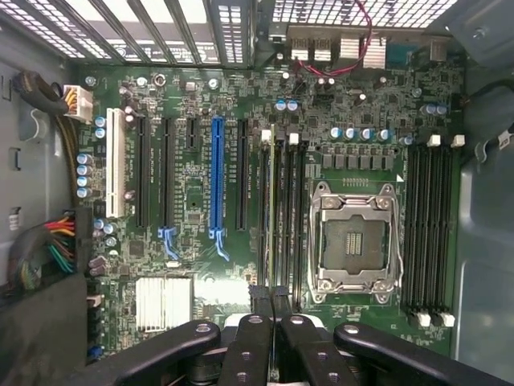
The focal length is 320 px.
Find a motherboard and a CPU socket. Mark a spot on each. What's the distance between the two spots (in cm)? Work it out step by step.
Motherboard: pixel (229, 181), depth: about 26.6 cm
CPU socket: pixel (354, 232), depth: about 26.7 cm
Difference in the image plane: about 11.4 cm
Depth difference = 26.7 - 26.6 = 0.1 cm
Straight-line distance = sqrt(difference in the image plane^2 + depth difference^2) = sqrt(11.4^2 + 0.1^2) = 11.4 cm
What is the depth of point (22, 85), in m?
0.195
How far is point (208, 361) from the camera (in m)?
0.094
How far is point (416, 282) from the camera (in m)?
0.268
